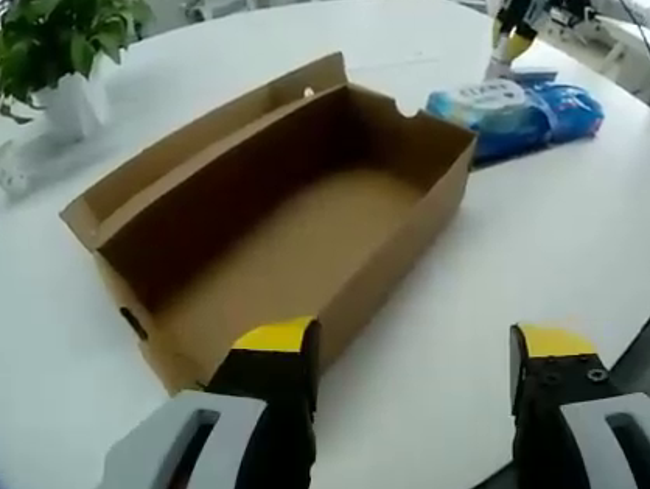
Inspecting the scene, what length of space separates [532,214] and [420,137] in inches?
5.86

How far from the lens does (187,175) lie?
246 millimetres

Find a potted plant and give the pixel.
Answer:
[58, 36]

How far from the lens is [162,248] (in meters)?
0.258

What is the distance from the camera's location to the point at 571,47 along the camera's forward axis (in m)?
2.608

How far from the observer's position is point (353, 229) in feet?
1.005

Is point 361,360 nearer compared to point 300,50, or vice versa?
point 361,360

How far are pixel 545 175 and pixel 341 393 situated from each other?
0.338m

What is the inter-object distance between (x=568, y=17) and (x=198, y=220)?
504.0 cm

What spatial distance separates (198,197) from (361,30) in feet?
2.108

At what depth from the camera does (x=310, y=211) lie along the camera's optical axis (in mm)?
325

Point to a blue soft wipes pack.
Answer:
(518,117)

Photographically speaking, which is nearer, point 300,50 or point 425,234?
point 425,234

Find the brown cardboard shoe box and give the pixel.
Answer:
[285, 215]

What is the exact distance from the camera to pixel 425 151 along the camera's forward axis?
296mm

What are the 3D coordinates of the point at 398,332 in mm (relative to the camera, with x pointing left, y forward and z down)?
(-54, 247, 69)

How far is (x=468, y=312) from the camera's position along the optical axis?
248 millimetres

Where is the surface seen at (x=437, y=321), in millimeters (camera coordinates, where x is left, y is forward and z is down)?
(-86, 248, 63)

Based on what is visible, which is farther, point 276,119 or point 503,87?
point 503,87

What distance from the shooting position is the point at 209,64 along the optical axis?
589mm
